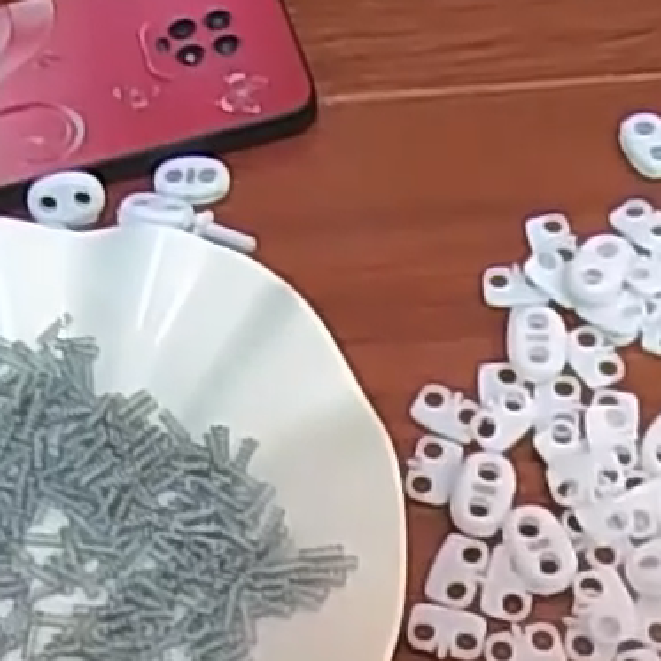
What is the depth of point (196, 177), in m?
0.378
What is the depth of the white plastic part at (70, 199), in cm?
37.6
